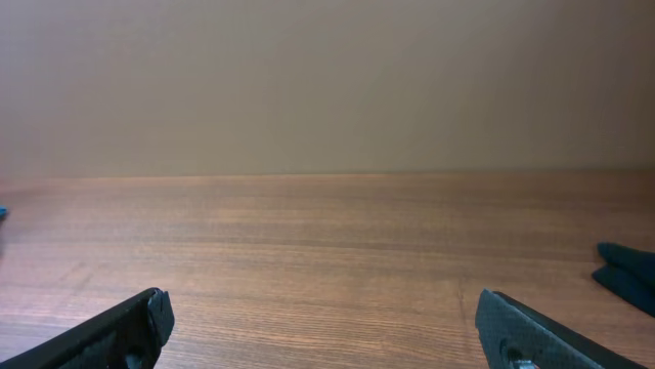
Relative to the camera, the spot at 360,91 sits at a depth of 56.6 cm.
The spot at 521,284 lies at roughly 34.5 cm from the camera.
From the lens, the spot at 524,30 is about 49.0 cm away.
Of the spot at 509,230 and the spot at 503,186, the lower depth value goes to the spot at 509,230.
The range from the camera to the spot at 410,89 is 55.3 cm.
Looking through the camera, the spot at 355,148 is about 61.4 cm away.
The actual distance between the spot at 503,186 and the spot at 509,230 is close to 13.1 cm.
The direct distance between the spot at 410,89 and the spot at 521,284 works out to 34.0 cm.
